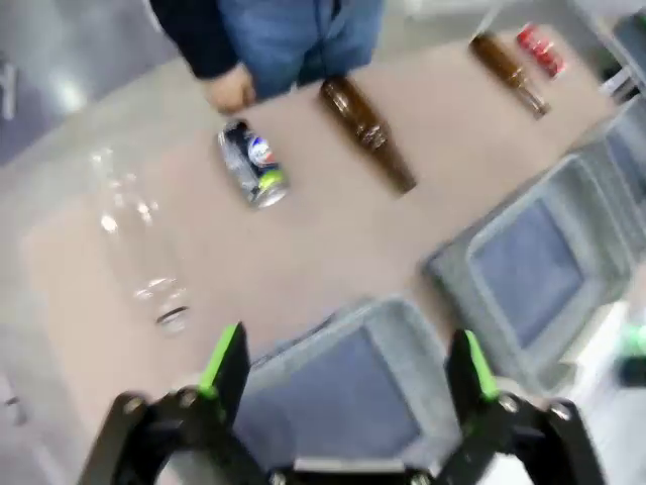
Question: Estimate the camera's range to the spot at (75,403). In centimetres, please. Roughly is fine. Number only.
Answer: 37

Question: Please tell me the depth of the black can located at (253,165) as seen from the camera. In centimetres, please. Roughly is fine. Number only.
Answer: 44

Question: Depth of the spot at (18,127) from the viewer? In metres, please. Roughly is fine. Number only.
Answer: 1.25

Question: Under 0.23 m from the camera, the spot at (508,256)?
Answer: nope

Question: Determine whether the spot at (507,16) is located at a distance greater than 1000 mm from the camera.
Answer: yep

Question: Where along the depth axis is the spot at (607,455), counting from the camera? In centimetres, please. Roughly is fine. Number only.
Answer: 55

